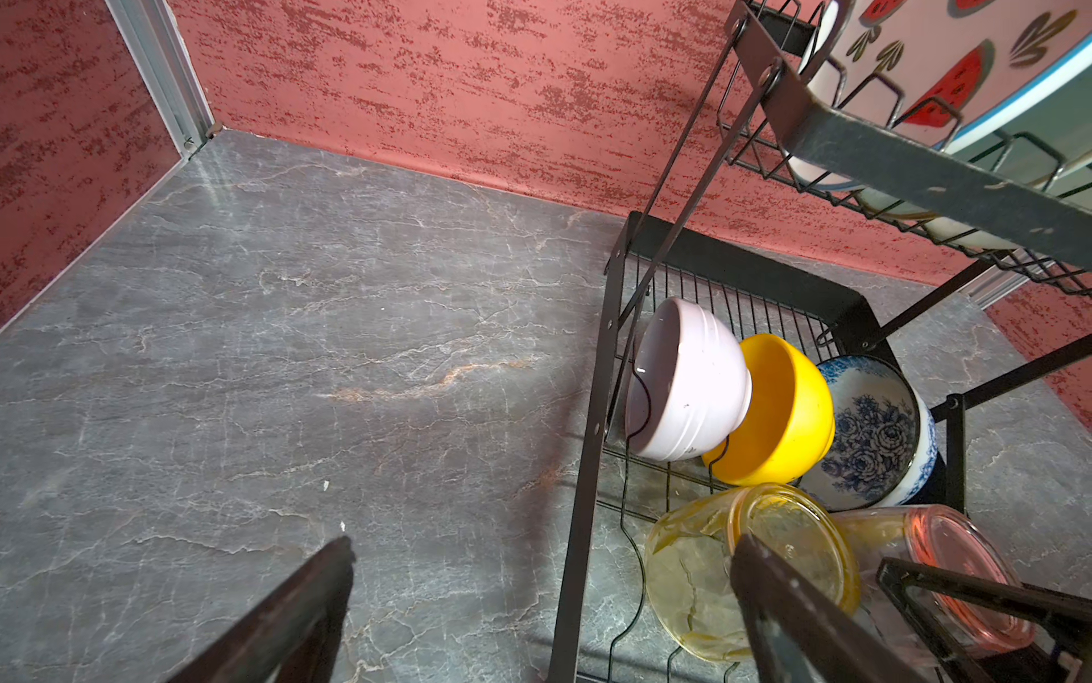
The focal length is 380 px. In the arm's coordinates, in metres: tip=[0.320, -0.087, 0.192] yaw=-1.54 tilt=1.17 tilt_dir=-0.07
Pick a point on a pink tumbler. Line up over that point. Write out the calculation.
Pink tumbler: pixel (939, 533)
Where the gripper would land: (469, 633)
Error right in the image: about 0.236 m
Error up in the image: about 0.033 m
Image right, in the arm's axes = (cos(yaw), sin(yaw)) = (cos(-1.54), sin(-1.54)) = (0.031, -1.000)
Image up, in the arm's axes = (-sin(yaw), cos(yaw)) = (1.000, 0.031)
Move = error right * image right + error up * image up = 0.236 * (0.031, -1.000) + 0.033 * (1.000, 0.031) = (0.040, -0.235) m
New position = tip + move = (0.320, -0.087) + (0.040, -0.235) = (0.360, -0.322) m
Distance to move = sqrt(0.040^2 + (-0.235)^2) = 0.238 m
Lined up before moving (within 0.02 m)? 0.238 >= 0.02, so no
